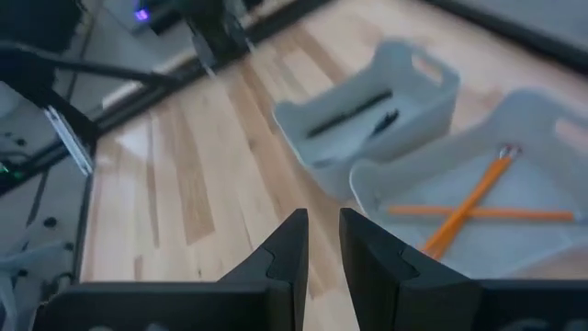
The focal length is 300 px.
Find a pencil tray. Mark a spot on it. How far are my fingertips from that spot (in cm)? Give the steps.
Where the fingertips would meet: at (323, 218), depth ≈ 10.9 cm
Pencil tray: at (405, 74), depth ≈ 41.6 cm
Forward = object depth − fingertip depth = 41.6 − 10.9 = 30.7 cm
Right of the fingertips ≈ 14.5 cm
Down from the fingertips ≈ -15.0 cm
Distance = √(forward² + right² + down²) = √(30.7² + 14.5² + (-15.0)²) = 37.1 cm
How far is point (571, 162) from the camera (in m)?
0.263
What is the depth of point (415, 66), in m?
0.398
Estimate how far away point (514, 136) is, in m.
0.302
